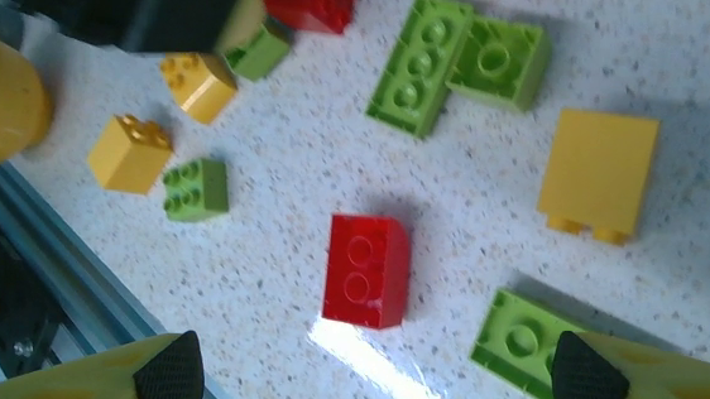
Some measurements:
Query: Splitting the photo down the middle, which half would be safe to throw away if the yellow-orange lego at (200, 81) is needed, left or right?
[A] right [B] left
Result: [A]
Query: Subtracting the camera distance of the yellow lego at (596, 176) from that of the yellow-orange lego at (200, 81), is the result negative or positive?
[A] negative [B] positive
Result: [B]
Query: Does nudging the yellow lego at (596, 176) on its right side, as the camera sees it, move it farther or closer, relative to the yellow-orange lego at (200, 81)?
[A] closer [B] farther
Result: [A]
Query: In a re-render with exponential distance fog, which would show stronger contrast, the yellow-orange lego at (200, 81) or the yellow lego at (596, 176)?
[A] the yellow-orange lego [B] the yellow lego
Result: [B]
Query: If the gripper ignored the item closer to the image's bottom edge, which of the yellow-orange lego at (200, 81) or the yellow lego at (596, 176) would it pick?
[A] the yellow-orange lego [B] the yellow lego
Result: [A]
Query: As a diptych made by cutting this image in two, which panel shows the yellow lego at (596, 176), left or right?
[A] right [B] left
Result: [A]
